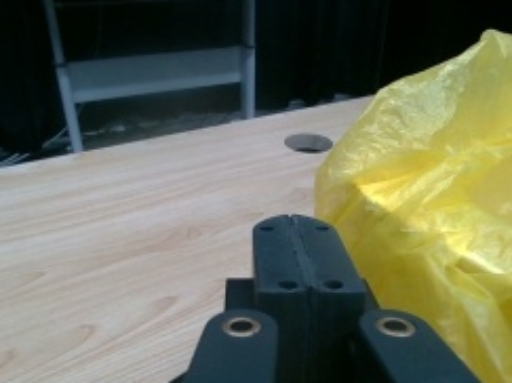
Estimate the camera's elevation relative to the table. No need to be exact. It's 0.19 meters up.
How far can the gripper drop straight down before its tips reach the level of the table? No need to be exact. The tips are 0.12 meters up.
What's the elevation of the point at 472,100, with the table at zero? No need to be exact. Its height is 0.14 meters.
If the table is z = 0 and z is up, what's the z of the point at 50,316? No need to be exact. It's 0.00 meters up.
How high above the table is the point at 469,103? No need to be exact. It's 0.14 meters up.
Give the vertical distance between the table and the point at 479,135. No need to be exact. It's 0.13 meters up.
